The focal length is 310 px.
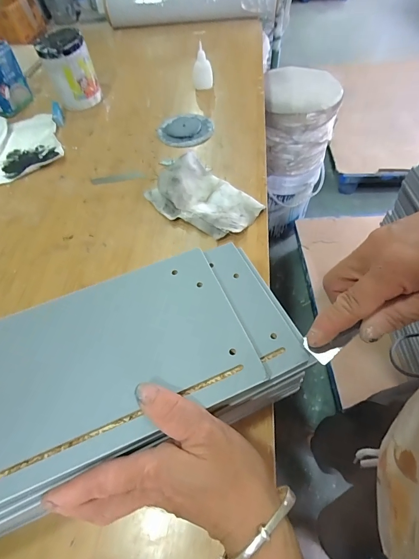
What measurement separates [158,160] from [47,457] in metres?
0.53

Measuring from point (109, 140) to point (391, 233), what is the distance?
1.965ft

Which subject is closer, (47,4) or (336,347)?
(336,347)

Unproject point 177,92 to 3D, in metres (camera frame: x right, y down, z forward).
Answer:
(-0.075, -0.439, 0.731)

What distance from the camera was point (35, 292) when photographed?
1.455ft

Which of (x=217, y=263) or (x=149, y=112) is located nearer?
(x=217, y=263)

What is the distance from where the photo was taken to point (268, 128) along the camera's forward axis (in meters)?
1.02

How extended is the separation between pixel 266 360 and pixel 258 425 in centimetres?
13.0

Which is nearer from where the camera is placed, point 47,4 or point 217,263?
point 217,263

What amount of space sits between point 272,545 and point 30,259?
1.556 ft

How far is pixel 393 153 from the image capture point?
1622mm

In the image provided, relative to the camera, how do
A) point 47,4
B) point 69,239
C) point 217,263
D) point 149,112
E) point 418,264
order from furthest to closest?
1. point 47,4
2. point 149,112
3. point 69,239
4. point 217,263
5. point 418,264

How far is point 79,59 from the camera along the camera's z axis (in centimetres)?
65.0

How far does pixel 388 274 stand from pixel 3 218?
1.924 feet

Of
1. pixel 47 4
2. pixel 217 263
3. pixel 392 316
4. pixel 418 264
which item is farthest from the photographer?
pixel 47 4

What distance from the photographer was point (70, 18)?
1024mm

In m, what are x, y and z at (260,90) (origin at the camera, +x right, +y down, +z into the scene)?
(0.115, -0.427, 0.706)

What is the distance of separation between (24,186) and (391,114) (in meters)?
1.76

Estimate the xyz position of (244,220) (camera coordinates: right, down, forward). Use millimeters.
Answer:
(54, -92, 487)

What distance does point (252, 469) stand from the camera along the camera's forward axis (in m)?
0.19

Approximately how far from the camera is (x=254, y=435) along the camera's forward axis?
1.072 ft

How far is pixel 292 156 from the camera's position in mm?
1089

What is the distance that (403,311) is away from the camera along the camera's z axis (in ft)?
0.66
